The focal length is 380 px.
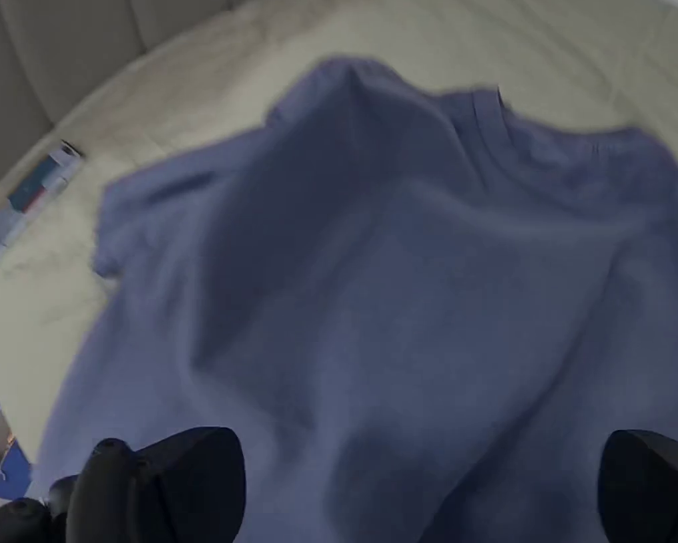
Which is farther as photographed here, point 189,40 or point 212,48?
point 189,40

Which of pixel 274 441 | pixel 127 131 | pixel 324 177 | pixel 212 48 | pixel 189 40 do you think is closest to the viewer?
pixel 274 441

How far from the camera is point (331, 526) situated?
12.2 cm

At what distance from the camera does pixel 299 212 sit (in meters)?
0.19

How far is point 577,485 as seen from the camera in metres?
0.11

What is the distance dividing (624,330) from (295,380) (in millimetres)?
157

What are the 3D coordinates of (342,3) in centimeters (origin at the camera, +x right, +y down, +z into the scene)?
(-1.4, -36.2, 43.6)

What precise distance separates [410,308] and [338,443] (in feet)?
0.23

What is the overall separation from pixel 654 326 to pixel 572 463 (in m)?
0.09

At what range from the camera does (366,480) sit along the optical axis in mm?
131

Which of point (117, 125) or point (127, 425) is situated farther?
point (117, 125)

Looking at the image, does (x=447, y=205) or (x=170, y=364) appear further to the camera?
(x=447, y=205)

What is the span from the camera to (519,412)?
5.42 inches

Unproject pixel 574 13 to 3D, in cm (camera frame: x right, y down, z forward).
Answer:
(32.2, -38.2, 39.1)

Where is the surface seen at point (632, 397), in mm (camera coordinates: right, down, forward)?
(128, 60, 128)

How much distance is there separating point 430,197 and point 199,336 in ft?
0.47

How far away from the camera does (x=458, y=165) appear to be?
217 mm

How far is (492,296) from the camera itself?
0.17 metres

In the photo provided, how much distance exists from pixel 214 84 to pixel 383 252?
26.7 centimetres

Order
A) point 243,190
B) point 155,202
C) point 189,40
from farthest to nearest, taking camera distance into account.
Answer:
point 189,40, point 155,202, point 243,190

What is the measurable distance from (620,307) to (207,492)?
19.1cm

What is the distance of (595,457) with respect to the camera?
11.9cm

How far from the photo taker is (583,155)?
21.1 cm
